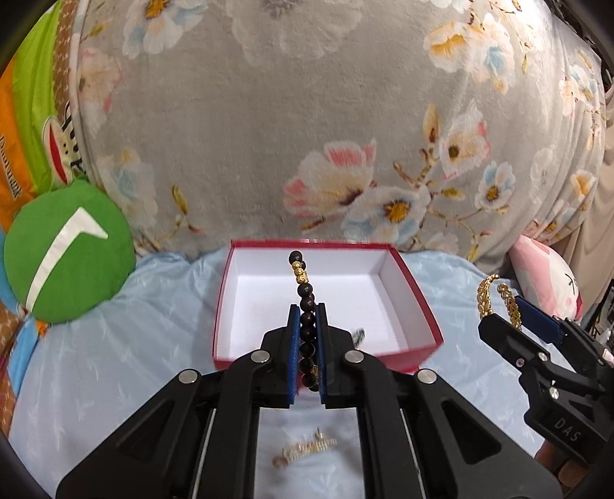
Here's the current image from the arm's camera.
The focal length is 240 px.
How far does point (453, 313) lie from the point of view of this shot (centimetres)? That's 46.5 centimetres.
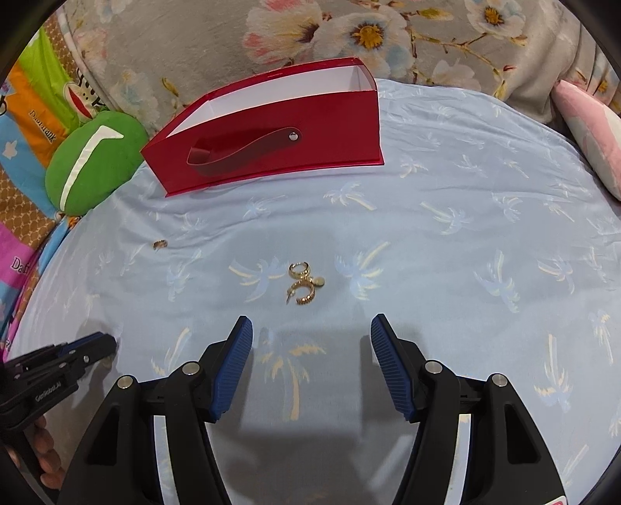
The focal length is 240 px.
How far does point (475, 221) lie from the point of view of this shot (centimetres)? That's 17.7 centimetres.
